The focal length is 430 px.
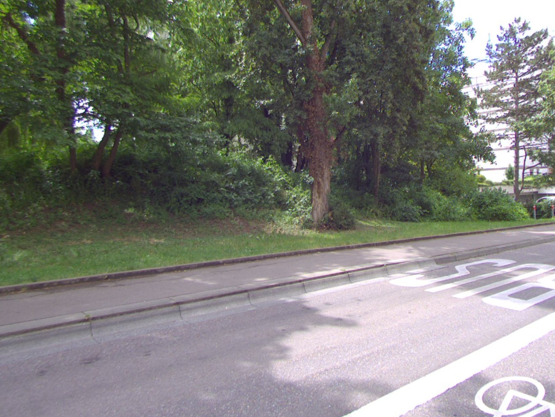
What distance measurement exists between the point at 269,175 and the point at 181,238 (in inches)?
223

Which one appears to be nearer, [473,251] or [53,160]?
[473,251]

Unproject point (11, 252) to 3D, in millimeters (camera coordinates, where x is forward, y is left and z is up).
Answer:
(8736, 5178, -825)

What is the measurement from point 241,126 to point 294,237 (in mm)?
10523

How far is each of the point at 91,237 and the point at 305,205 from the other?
7392mm

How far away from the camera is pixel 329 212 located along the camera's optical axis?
13.5 metres

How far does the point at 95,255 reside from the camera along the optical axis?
8.44 metres

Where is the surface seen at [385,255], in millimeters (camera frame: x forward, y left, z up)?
(8788, -2206, -917)

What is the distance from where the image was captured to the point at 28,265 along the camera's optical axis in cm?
747

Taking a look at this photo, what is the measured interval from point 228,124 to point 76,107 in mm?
9744

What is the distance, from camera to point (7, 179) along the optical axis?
41.4ft

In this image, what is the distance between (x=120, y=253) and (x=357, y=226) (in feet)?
24.9

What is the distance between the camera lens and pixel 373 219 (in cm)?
1713

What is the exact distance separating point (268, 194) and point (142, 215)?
4392mm

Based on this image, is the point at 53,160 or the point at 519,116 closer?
the point at 53,160

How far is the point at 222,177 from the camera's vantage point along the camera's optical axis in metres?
15.2

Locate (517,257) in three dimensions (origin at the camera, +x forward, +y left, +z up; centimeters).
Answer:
(931, -529, -103)

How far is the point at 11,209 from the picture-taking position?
36.6ft

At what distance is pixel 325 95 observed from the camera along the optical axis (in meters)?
12.2

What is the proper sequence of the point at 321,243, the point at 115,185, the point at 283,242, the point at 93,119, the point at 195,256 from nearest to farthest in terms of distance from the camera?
the point at 195,256
the point at 321,243
the point at 283,242
the point at 93,119
the point at 115,185

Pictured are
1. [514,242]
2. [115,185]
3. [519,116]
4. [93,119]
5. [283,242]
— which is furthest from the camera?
[519,116]

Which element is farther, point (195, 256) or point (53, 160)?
point (53, 160)

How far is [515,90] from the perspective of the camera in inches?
1129
